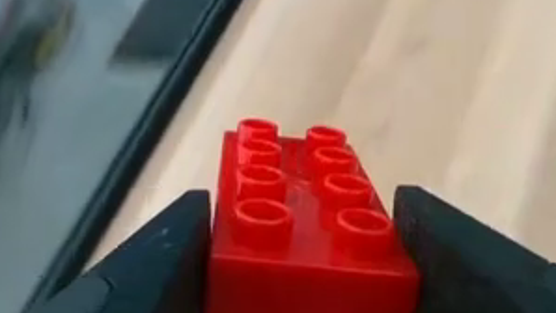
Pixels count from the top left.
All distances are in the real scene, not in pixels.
Pixel (215, 127) to pixel (28, 30), how far?
=> 275.7 centimetres.
is pixel (331, 148) closer than 5 centimetres to the camera
=> No.
Quick check: how far is pixel (79, 114) from pixel (208, 23)?
=> 189.1 centimetres.
